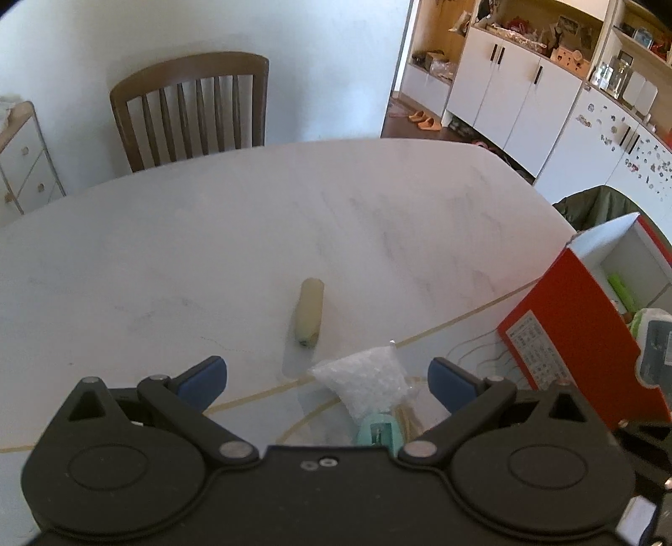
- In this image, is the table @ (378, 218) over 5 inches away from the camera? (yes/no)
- Yes.
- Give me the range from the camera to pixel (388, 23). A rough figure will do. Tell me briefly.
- 32 inches.
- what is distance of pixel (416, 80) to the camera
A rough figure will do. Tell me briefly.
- Depth: 91 inches.
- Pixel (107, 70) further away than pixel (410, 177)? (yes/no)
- Yes.
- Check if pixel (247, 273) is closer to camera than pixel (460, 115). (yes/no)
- Yes.
